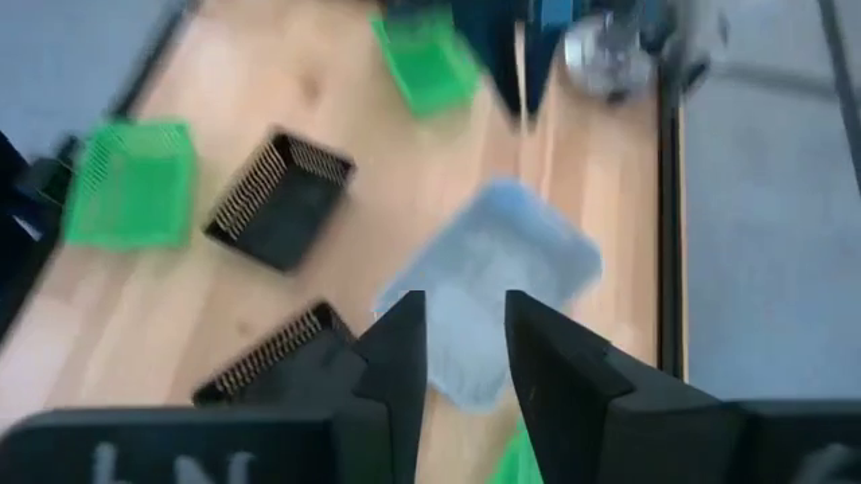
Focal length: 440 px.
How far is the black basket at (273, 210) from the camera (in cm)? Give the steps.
Physical size ≈ 15.3 cm
Edges: (249, 255), (309, 143)
Apparent size = √((309 - 249)² + (255 - 143)²) = 127 px
Distance = focal length × physical size / apparent size = 440 × 15.3 / 127 = 53.0 cm
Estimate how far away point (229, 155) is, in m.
0.570
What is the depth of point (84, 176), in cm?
48.5
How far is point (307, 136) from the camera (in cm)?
58.7
